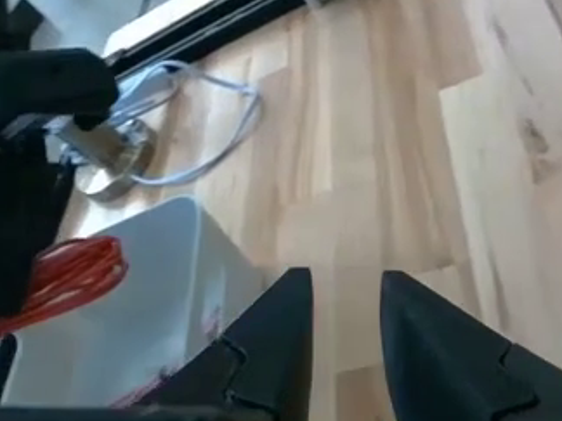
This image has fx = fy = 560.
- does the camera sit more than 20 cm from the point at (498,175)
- Yes
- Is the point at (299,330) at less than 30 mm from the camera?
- No
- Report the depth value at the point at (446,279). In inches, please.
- 12.5 in
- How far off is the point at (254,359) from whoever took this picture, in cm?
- 6.9 cm
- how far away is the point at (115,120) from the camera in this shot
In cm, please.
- 58.5 cm
